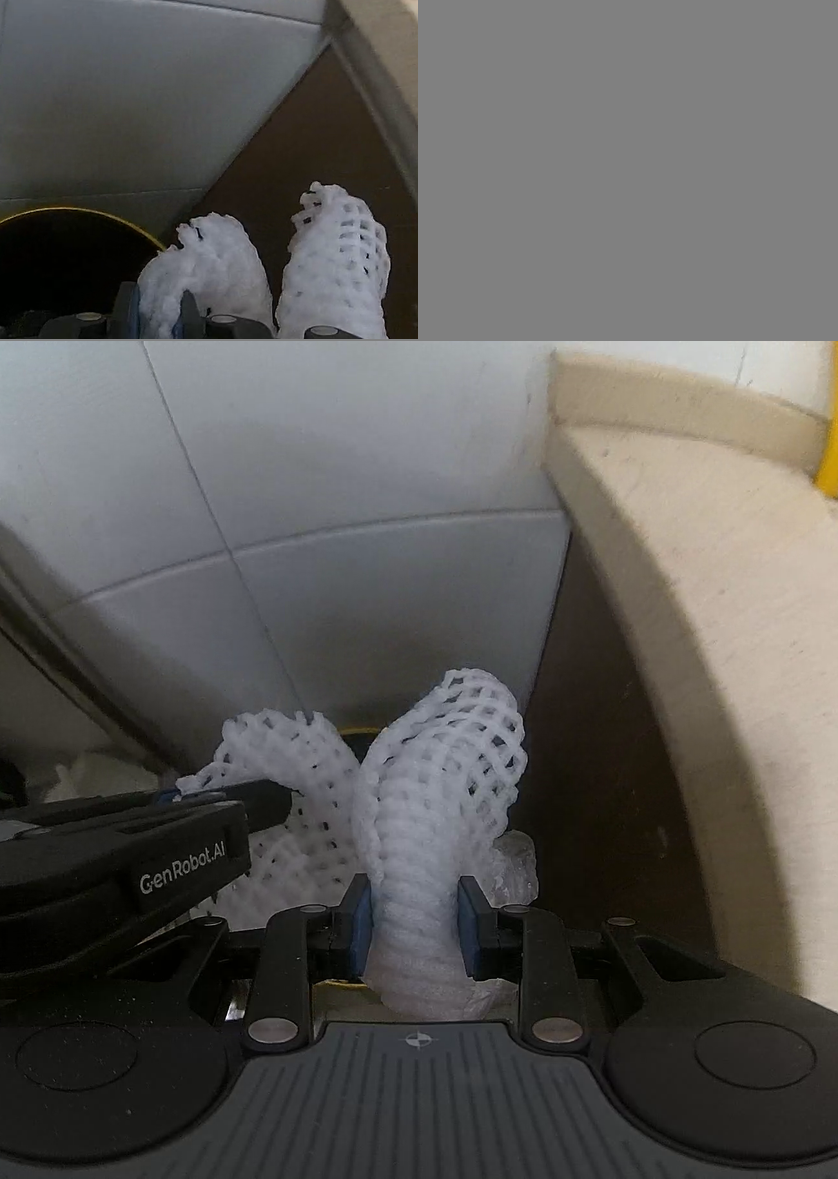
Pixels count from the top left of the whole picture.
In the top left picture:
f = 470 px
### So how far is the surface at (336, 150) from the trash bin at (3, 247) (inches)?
From the surface at (336, 150) to the trash bin at (3, 247) it is 11.3 inches.

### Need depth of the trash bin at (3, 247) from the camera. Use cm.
The estimated depth of the trash bin at (3, 247) from the camera is 37.2 centimetres.

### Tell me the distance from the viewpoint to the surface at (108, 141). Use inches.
From where the picture was taken, the surface at (108, 141) is about 14.8 inches away.

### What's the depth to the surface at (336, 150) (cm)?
Relative to the camera, the surface at (336, 150) sits at a depth of 32.8 centimetres.

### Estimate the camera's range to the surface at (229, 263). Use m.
The surface at (229, 263) lies at roughly 0.164 metres from the camera.

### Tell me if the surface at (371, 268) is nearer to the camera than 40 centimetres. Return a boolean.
True

